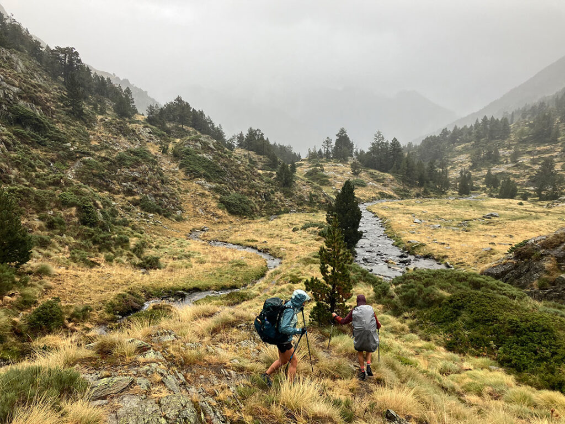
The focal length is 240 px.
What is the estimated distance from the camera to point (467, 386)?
713cm

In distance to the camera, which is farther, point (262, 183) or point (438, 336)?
point (262, 183)

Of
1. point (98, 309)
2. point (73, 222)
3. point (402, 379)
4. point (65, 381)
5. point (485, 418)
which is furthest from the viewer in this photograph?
point (73, 222)

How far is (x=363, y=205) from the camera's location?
63875 millimetres

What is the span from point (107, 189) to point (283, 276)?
3118 cm

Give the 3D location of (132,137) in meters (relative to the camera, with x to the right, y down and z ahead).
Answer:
(-33.40, -16.67, 53.47)

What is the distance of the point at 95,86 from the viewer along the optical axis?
7094 cm

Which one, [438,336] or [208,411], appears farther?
[438,336]

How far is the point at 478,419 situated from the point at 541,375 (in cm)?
409

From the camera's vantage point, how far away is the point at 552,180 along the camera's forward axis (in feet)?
230

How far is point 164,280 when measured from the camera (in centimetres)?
1731

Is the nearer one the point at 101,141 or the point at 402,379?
the point at 402,379

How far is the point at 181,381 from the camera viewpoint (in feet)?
16.4

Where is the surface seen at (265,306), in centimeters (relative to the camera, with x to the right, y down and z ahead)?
(-36, 201, 511)

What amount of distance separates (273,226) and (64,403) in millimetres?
38926

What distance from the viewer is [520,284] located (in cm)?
1369

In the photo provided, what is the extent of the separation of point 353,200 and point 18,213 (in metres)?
27.7

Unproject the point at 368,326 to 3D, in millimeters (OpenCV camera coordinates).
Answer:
(2467, 3256, 6852)

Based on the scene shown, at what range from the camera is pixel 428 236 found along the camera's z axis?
1292 inches

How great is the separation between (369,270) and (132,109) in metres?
86.7

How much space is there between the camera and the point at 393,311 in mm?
13422

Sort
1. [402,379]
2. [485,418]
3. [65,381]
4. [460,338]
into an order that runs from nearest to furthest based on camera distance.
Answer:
[65,381]
[485,418]
[402,379]
[460,338]

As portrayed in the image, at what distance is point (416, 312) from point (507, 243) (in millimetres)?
22950
